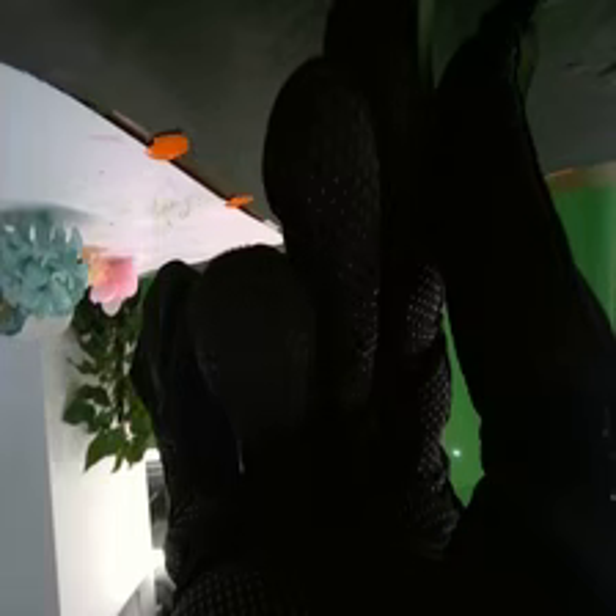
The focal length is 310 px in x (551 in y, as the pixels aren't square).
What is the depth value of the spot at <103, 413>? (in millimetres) roughly 2460 millimetres
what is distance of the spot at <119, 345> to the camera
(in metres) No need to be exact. roughly 2.51 metres
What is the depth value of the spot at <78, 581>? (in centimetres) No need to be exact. roughly 239 centimetres
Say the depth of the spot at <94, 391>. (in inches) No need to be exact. roughly 96 inches
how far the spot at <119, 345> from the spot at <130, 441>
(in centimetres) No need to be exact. roughly 45 centimetres
